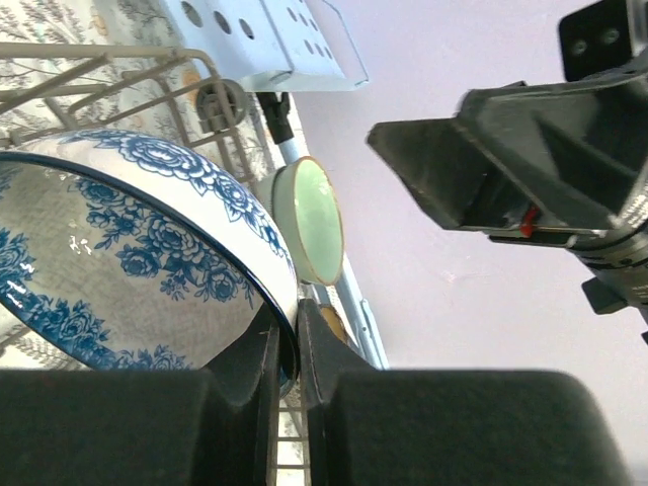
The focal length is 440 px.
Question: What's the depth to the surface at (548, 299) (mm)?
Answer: 717

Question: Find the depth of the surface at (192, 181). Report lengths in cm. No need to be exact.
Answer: 11

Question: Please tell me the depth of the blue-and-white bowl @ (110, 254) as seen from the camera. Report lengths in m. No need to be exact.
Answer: 0.17

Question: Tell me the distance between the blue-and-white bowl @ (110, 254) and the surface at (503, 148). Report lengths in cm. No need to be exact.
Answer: 16

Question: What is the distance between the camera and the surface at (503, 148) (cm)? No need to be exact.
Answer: 17

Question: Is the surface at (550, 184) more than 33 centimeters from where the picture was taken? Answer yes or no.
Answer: No

